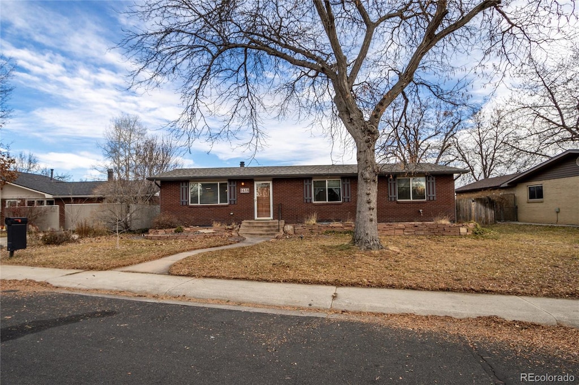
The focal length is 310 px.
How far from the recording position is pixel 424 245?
10.2 meters

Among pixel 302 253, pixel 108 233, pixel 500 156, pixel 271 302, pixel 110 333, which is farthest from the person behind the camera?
pixel 500 156

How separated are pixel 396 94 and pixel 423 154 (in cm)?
436

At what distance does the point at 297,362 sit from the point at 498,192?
25.6 meters

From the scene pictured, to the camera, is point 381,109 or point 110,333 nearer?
point 110,333

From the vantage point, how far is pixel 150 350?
3309mm

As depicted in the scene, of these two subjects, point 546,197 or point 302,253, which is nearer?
point 302,253

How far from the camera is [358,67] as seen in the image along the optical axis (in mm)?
9391

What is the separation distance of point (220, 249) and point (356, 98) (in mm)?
7042

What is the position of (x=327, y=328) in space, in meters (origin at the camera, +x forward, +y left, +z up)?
(3.89, -0.49, -1.74)

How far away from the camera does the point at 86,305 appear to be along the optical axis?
4910mm

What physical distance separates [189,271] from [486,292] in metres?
5.81

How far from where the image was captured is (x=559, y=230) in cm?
1486

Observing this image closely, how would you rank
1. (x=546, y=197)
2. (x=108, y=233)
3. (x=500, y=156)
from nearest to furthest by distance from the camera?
1. (x=108, y=233)
2. (x=546, y=197)
3. (x=500, y=156)

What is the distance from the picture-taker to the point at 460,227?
12891mm

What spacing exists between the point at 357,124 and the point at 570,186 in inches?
632

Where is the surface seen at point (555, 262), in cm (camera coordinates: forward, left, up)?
(721, -628, -165)

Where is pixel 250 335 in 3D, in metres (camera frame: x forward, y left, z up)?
(3.69, 0.47, -1.73)

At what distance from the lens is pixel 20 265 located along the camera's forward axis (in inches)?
317

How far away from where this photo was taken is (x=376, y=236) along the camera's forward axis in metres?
8.65

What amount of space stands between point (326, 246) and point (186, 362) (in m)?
6.96

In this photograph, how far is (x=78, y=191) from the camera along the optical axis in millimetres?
23594

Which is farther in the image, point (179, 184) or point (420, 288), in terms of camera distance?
point (179, 184)
